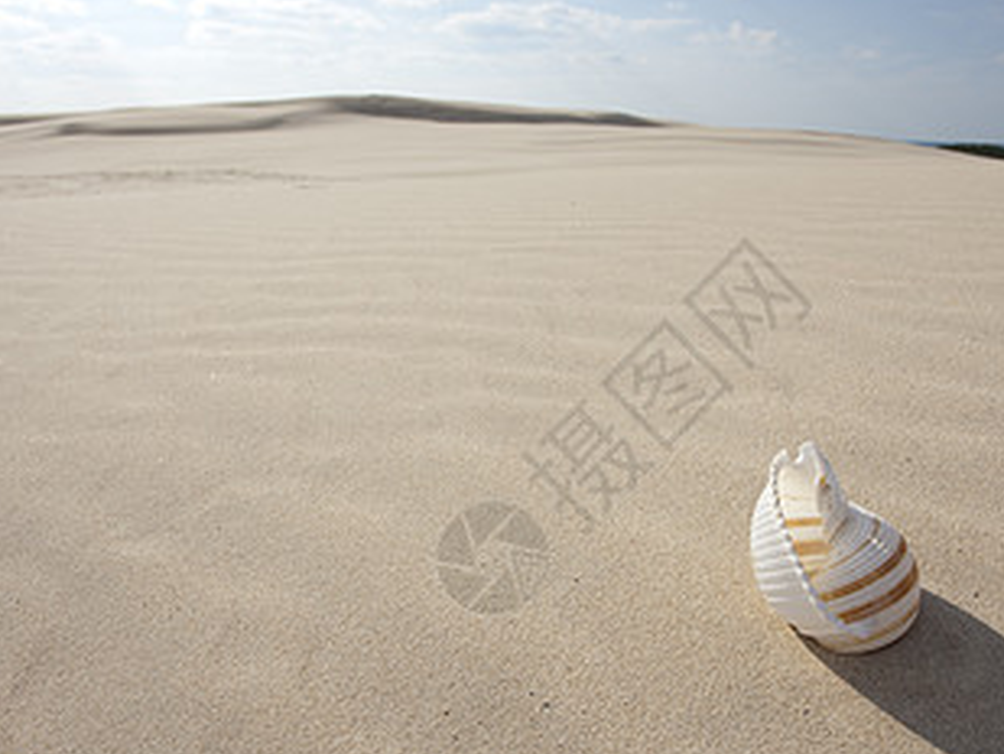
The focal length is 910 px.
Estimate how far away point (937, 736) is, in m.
0.381
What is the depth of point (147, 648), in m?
0.455
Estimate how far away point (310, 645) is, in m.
0.453
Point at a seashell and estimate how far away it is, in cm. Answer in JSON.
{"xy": [830, 560], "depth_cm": 39.4}
